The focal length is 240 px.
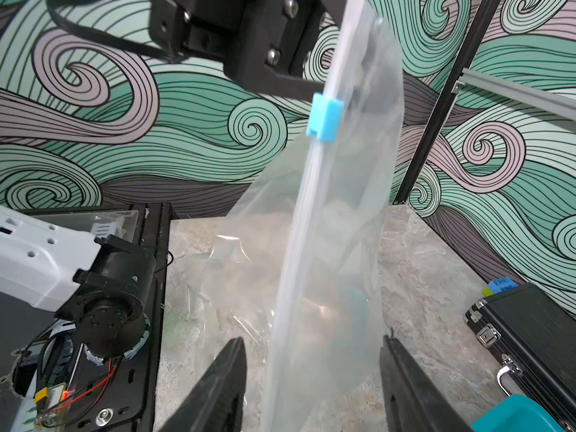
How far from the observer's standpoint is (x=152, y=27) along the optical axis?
116mm

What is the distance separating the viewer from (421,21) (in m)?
0.53

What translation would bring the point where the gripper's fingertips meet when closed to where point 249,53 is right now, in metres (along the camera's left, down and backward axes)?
(0.030, -0.125, -0.028)

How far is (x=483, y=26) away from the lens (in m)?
0.55

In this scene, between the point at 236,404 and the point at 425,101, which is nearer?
the point at 236,404

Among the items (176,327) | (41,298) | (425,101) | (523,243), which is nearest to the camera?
(41,298)

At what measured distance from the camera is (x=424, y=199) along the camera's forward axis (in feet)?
2.53

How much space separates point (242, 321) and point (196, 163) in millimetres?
351

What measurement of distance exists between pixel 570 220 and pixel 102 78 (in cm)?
93.2

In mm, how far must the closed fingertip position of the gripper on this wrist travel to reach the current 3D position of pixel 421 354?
435

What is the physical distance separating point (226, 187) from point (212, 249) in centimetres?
18.2

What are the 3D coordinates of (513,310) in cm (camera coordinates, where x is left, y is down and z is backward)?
(-44.2, 17.3, -42.7)

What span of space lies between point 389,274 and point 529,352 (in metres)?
0.27

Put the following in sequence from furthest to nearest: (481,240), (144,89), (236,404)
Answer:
(481,240) > (144,89) > (236,404)

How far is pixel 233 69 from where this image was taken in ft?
0.43

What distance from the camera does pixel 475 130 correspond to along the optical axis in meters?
0.60

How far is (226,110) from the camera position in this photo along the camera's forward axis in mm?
539

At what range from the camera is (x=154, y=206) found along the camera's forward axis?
0.61 m

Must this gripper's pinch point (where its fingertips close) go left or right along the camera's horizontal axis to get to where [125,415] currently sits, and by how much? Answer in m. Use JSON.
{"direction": "left", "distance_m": 0.200}

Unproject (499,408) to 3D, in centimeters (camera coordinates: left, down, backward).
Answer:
(-25.7, 21.8, -26.7)

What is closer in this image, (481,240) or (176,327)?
(176,327)

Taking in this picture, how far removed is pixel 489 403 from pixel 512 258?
0.34m

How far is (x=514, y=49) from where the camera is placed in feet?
1.65

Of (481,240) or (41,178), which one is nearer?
(41,178)

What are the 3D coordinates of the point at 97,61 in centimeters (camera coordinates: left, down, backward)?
(31.1, -23.7, -43.8)

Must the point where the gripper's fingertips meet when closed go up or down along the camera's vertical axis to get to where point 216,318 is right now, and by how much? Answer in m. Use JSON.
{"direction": "down", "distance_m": 0.110}

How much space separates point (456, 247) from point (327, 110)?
0.78m
